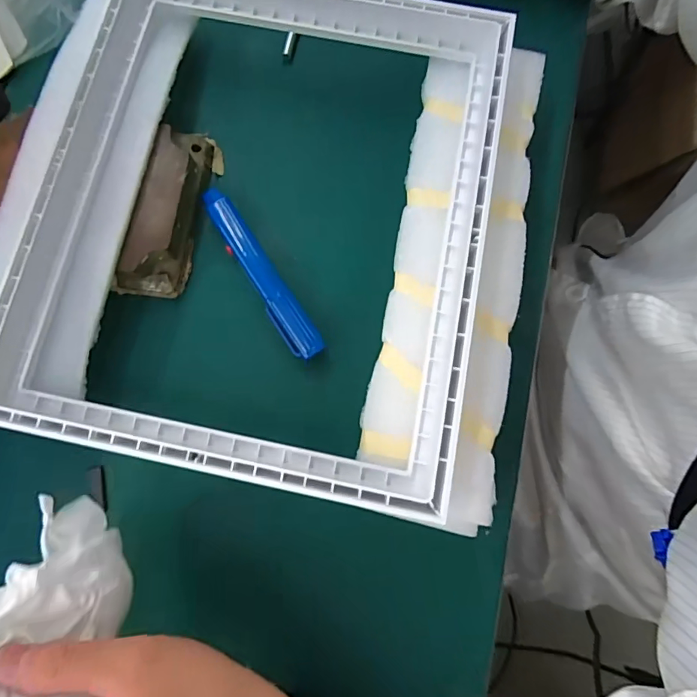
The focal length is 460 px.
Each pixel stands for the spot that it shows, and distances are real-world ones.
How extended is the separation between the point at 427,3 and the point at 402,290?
0.636ft

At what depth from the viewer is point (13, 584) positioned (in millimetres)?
216

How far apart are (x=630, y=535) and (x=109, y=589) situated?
1.274ft

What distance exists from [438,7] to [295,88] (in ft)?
0.418

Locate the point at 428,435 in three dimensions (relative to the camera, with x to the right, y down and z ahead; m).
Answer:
(0.046, 0.048, 0.277)

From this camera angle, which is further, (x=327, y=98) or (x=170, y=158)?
(x=327, y=98)

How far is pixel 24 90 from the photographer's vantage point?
32.7 cm

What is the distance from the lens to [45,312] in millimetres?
270

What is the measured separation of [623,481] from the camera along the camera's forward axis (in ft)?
1.209

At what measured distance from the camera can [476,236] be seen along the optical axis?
278 millimetres

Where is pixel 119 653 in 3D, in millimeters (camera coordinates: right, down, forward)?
(-107, 139, 221)

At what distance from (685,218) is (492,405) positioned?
19.3 cm

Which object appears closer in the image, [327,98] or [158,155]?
[158,155]

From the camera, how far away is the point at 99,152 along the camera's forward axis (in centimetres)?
28.6

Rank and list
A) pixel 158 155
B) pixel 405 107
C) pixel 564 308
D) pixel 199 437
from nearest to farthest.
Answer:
pixel 199 437 < pixel 158 155 < pixel 405 107 < pixel 564 308

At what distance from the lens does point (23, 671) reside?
0.208 metres

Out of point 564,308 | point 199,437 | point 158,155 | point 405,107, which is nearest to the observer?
point 199,437

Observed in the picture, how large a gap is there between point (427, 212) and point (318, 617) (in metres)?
0.275

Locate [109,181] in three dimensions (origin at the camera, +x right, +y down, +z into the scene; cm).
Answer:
(-16.0, -11.3, 28.9)

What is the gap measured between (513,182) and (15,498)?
0.389 meters

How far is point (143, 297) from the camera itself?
0.322 metres

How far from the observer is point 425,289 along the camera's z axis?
298mm
